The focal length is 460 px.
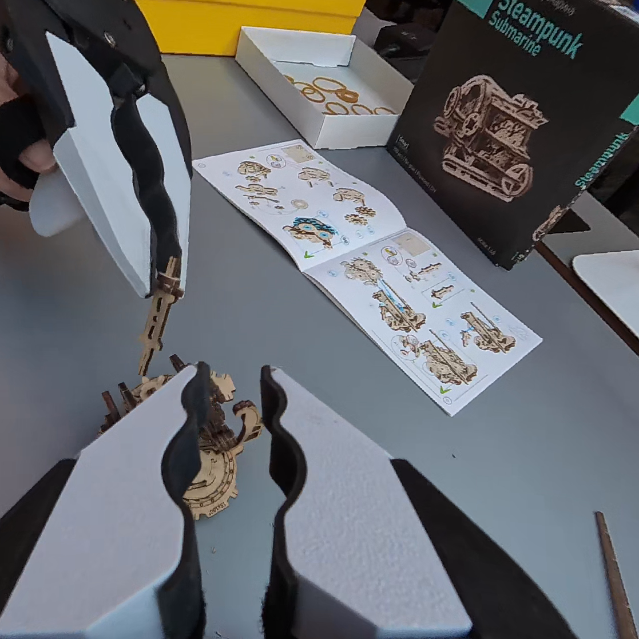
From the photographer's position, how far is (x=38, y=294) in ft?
0.888

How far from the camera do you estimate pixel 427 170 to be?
0.524m

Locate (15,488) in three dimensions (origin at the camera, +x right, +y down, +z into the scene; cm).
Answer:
(-14.5, 8.0, 18.8)

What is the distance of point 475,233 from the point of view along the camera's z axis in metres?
0.487

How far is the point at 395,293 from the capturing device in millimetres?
390

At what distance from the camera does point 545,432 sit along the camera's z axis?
0.344 meters

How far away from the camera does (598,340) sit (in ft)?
1.465

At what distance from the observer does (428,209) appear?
50.8 cm

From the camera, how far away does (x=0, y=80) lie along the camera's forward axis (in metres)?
0.201

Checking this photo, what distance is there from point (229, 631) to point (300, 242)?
0.935ft

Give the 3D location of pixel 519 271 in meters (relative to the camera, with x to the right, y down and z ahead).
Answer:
(0.179, -0.036, 0.482)

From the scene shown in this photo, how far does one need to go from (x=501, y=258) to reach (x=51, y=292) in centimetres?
38.2

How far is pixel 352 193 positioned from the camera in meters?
0.463

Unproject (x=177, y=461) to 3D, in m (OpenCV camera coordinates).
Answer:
(-0.030, 0.030, 0.091)
